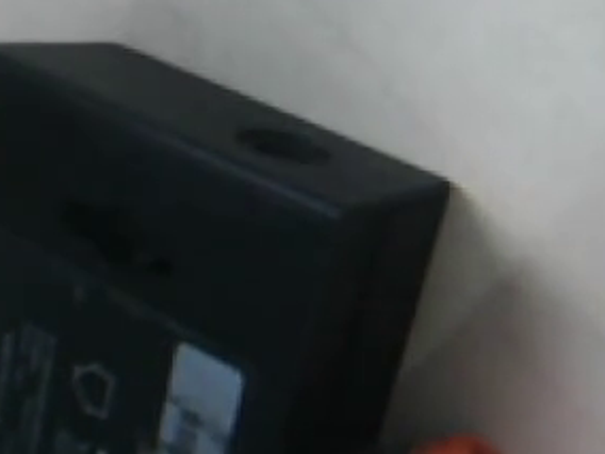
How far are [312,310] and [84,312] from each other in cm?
2.9

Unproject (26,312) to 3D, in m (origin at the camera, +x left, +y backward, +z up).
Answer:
(0.030, -0.121, -0.010)

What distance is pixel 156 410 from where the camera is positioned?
4.43 inches

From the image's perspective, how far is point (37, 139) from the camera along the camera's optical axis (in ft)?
0.38

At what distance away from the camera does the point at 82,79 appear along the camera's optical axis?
0.12 m

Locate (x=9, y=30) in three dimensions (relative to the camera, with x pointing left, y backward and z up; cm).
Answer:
(4.0, -14.9, 2.7)

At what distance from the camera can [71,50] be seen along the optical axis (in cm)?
12.6

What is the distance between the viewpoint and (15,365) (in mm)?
124

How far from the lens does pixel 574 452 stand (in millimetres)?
111

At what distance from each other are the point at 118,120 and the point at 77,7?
0.04m

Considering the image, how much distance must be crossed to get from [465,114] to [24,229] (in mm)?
50

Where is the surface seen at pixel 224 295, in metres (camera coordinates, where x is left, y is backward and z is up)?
(0.008, -0.105, -0.007)

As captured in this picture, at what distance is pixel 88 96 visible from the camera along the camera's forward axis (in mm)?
112

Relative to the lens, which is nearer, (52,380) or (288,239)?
(288,239)

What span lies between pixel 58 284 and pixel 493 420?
0.164ft

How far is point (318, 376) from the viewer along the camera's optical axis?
4.14 inches

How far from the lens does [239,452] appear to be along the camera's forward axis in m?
0.11
